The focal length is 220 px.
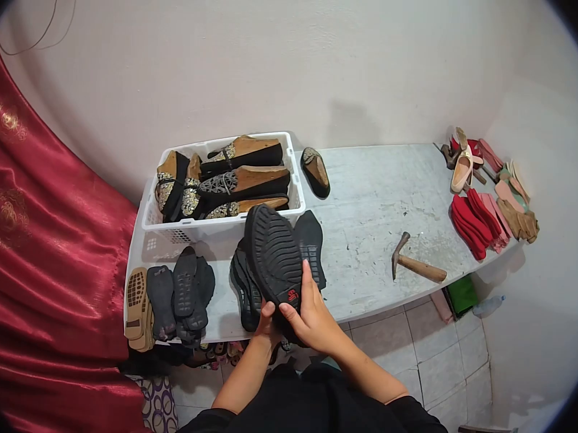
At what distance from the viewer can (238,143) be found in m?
0.607

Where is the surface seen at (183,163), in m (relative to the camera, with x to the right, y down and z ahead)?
(-0.326, -0.164, 0.622)

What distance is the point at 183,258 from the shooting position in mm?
599

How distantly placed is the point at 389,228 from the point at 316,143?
45.4cm

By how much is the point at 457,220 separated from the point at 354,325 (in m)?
0.852

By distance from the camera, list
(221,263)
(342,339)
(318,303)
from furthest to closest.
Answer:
(221,263) > (318,303) > (342,339)

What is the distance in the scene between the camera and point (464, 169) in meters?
0.787

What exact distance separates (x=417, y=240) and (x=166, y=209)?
0.823m

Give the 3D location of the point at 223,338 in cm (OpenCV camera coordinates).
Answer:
(-17.5, 33.1, 51.8)

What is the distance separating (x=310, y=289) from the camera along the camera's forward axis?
32.5cm

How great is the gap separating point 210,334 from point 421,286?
2.114 feet

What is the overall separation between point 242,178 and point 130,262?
0.511m

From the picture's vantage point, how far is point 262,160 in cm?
63.7

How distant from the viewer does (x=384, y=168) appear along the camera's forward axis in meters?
0.868

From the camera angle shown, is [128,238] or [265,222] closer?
[265,222]

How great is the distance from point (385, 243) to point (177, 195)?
666 millimetres

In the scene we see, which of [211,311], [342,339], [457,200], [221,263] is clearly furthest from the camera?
[457,200]

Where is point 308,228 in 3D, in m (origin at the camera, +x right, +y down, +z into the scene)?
(0.059, 0.036, 0.668)

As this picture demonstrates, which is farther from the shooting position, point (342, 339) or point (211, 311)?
point (211, 311)

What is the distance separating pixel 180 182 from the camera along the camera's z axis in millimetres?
581

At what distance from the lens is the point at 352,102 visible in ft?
2.411

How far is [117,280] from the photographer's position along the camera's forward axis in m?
0.631
